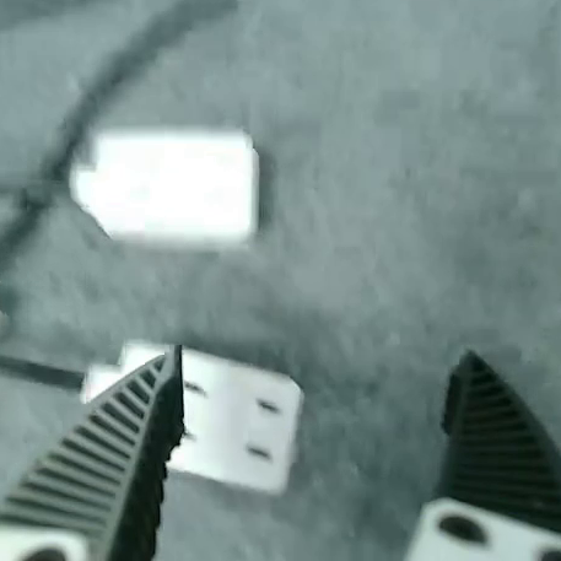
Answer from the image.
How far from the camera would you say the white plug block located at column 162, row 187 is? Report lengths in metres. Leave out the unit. 0.167
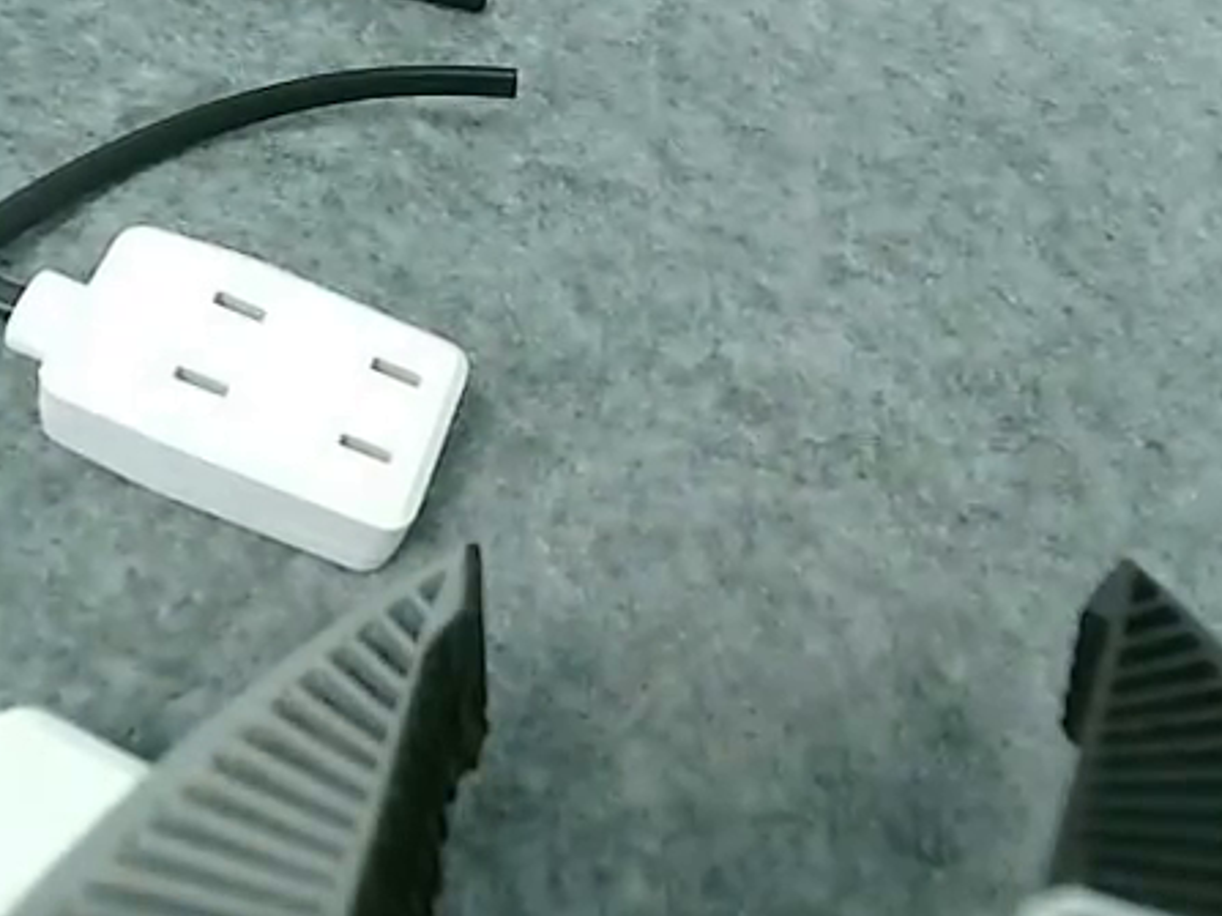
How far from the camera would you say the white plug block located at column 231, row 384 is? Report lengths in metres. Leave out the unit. 0.156
